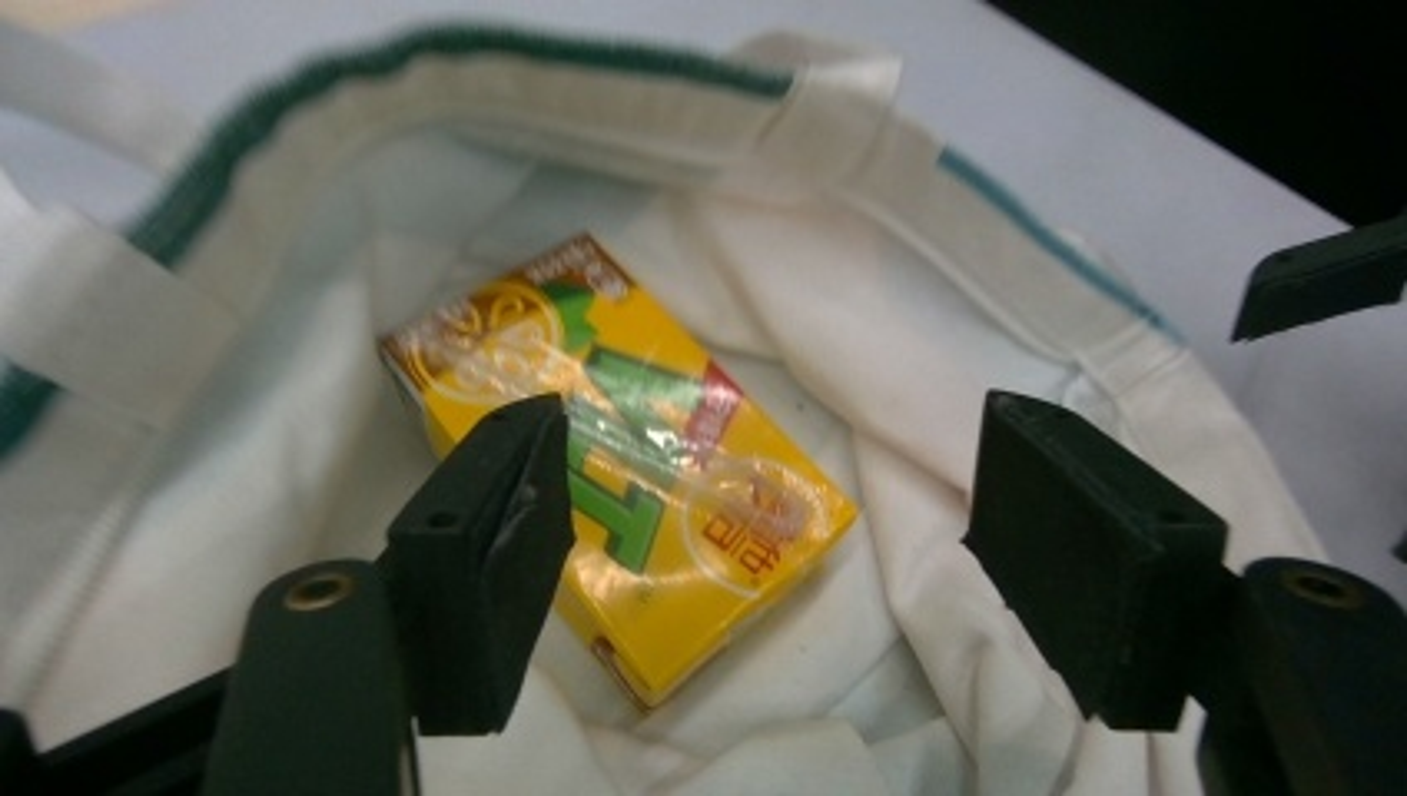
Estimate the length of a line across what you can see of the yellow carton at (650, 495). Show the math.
Physical span ~ 10.4 cm
Opposite edges: (472, 294), (754, 612)
Span in pixels = sqrt((754 - 472)**2 + (612 - 294)**2) = 425 px
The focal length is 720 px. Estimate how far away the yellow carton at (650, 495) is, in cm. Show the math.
Distance = focal length * physical span / span in pixels = 720 * 10.4 / 425 = 17.6 cm
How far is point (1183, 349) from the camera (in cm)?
19.8
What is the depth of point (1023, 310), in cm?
21.0
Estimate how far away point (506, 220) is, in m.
0.204
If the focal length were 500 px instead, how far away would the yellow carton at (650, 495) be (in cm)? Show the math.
Distance = focal length * physical span / span in pixels = 500 * 10.4 / 425 = 12.2 cm
